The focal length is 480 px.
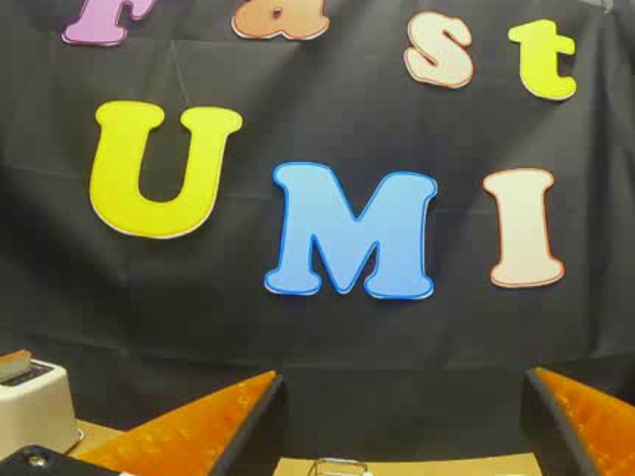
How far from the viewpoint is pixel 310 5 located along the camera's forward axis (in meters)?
1.01

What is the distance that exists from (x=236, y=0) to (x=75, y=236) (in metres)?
0.72

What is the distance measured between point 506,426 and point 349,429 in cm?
30.5

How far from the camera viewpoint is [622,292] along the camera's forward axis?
31.55 inches

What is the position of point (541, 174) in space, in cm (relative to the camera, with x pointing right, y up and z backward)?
(45.4, 14.4, -90.0)

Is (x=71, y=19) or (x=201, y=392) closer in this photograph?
(x=201, y=392)

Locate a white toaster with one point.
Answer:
(13, 406)

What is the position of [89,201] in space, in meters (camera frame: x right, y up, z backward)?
(-0.501, 0.077, -0.967)

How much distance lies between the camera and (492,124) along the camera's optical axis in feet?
3.09

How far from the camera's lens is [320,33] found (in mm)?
997

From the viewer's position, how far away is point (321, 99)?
38.23 inches

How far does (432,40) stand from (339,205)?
1.591 feet

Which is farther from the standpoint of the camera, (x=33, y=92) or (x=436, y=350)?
(x=33, y=92)

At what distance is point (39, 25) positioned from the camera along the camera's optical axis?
104.0 cm

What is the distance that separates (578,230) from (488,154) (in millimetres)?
263

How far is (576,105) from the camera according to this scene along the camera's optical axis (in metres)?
0.92

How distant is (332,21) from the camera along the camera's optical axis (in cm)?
99.9
